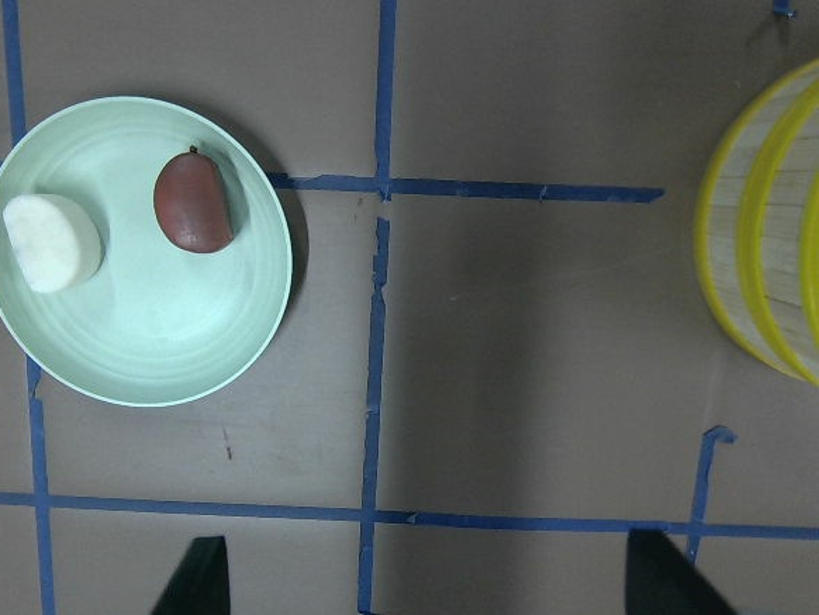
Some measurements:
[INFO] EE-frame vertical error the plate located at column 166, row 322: up 2 cm
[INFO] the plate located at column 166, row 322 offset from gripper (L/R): left 16 cm
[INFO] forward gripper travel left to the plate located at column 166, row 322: 29 cm
